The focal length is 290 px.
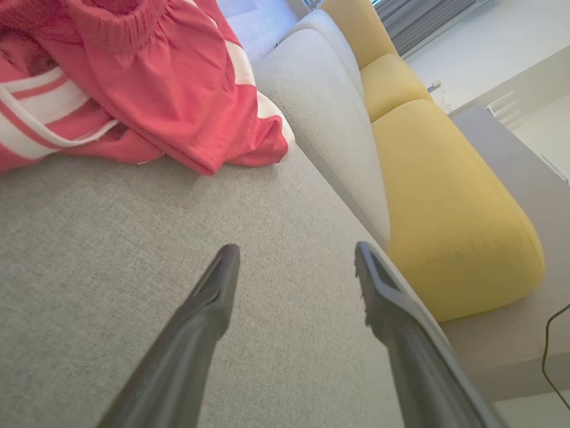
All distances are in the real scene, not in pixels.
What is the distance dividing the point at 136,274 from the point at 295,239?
169 millimetres

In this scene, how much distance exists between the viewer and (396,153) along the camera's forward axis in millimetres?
1252

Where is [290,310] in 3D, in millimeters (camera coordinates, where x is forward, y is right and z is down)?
(249, 5, 84)

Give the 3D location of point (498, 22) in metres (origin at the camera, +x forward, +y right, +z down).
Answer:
(2.283, 1.743, -1.572)

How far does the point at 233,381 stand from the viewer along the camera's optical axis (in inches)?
7.25

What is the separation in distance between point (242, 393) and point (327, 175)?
1.844 feet

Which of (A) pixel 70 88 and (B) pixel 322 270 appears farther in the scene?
(B) pixel 322 270

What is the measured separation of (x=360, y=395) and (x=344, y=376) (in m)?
0.032

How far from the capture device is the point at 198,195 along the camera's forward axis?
8.90 inches

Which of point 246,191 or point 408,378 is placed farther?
point 246,191

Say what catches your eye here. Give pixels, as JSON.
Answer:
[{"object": "dark cable", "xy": [546, 338]}]

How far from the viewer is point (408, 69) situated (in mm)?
2020

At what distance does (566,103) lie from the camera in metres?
1.592

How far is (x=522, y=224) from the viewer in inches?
27.86

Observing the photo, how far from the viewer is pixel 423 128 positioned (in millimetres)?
1265

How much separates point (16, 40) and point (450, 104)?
2206 millimetres

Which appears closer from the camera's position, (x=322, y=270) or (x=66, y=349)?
(x=66, y=349)

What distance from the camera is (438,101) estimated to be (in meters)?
2.010
